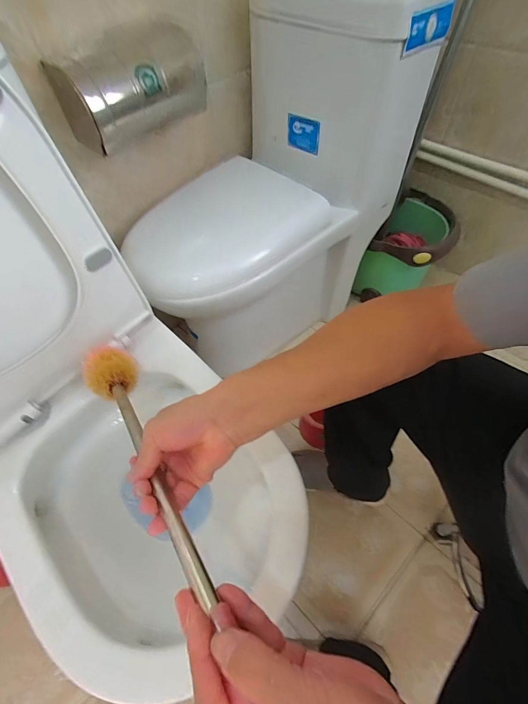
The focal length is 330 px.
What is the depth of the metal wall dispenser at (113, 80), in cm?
60.4
